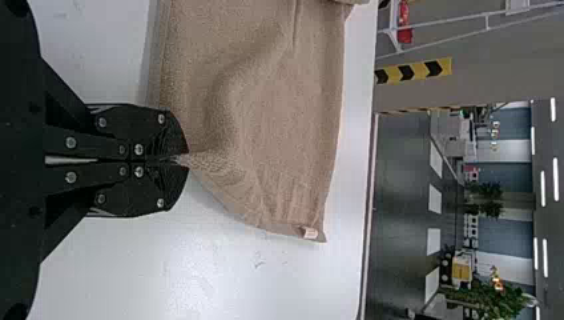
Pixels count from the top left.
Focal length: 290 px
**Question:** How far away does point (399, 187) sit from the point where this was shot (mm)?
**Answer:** approximately 4082 mm

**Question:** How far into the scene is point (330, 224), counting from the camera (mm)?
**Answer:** approximately 456 mm

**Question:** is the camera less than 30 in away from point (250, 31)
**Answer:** yes

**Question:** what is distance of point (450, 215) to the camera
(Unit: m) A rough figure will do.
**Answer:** approximately 9.43 m

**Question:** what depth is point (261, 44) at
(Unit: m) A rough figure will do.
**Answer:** approximately 0.30 m

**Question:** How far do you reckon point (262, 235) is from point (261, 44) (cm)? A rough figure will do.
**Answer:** approximately 21 cm

